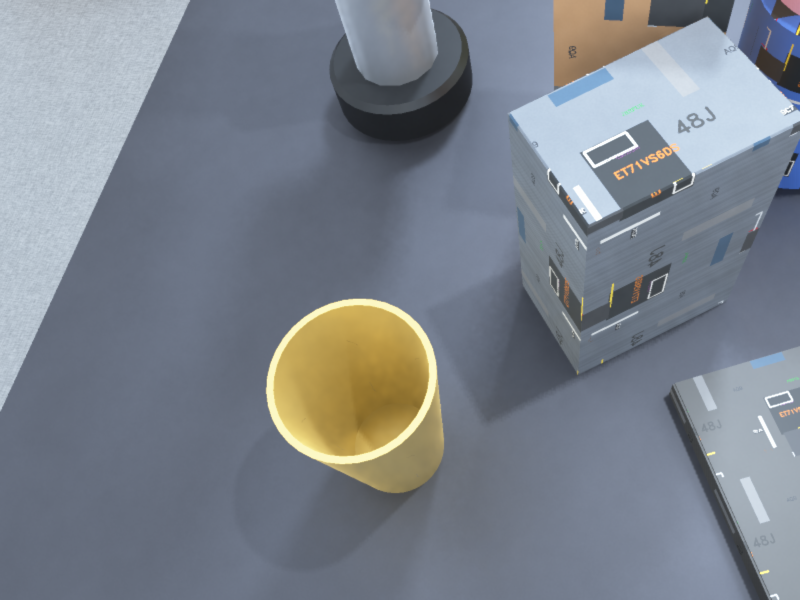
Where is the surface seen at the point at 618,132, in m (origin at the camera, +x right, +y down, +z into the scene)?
(0.084, -0.065, 0.294)

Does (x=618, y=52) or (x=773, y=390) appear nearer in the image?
(x=618, y=52)

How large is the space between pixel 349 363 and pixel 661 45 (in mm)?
200

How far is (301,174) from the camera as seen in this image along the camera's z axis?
1.679 feet

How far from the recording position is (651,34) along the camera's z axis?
1.083 ft

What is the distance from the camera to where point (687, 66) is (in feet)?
0.99

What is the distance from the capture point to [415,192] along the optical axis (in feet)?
1.60

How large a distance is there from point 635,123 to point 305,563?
270mm

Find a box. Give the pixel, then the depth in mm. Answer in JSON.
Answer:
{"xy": [646, 189], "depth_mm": 281}

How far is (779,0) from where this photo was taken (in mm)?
351

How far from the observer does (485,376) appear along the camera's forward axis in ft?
1.40

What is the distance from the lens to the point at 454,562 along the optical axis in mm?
385

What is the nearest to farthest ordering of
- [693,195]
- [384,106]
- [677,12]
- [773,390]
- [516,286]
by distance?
[693,195] < [677,12] < [773,390] < [516,286] < [384,106]

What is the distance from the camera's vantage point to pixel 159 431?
1.467 feet

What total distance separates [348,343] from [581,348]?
4.62 inches

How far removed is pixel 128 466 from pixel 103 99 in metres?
1.58

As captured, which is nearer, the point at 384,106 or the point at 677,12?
the point at 677,12

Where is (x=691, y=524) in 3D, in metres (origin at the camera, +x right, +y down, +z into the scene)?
(0.143, 0.110, 0.372)
